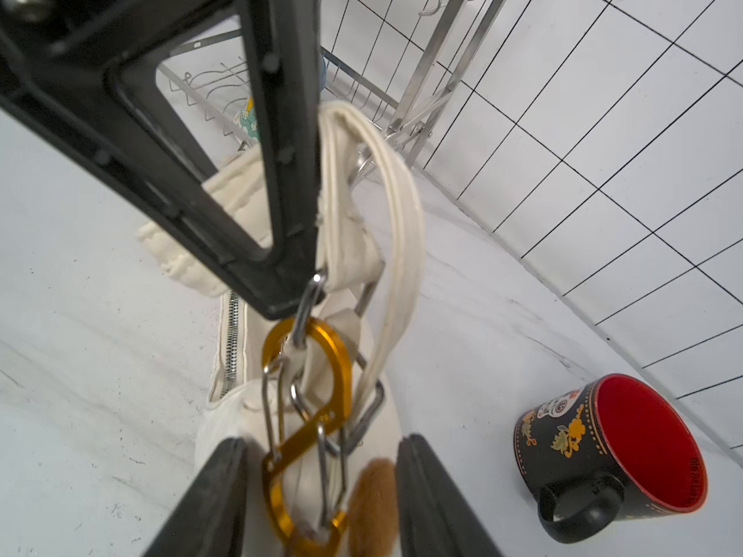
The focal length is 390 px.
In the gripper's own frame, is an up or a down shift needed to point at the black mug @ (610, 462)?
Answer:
down
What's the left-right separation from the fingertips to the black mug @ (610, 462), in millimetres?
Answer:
233 mm to the right
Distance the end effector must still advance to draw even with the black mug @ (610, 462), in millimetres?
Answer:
around 145 mm
